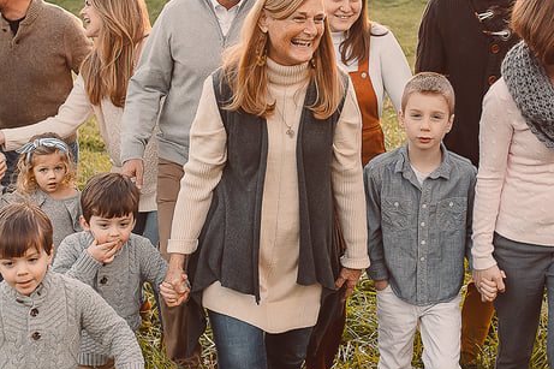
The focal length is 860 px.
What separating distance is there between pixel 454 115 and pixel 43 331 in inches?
91.3

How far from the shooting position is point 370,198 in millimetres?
3966

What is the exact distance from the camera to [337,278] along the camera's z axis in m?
3.70

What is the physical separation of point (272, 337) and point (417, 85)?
1262mm

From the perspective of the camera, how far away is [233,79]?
3.34 m

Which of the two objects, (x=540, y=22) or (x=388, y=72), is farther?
(x=388, y=72)

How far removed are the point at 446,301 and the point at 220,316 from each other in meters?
1.08

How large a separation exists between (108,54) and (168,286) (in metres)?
1.88

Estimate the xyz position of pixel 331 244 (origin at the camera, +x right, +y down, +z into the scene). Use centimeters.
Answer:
(22, 25, 354)

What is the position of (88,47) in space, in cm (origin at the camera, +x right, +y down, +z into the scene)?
(-116, -85, 529)

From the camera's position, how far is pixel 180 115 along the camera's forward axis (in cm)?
442

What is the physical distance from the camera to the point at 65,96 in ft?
17.6

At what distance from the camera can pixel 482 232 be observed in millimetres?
3603

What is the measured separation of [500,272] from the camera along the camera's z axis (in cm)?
362

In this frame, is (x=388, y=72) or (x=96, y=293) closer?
(x=96, y=293)

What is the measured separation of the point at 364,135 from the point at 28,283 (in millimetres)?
1954

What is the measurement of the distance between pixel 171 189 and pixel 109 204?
0.84 meters

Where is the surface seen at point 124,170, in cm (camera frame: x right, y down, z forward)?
(-76, -7, 432)

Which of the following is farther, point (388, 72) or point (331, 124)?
point (388, 72)

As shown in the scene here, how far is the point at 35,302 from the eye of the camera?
3.30 metres

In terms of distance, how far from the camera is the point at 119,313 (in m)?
3.88
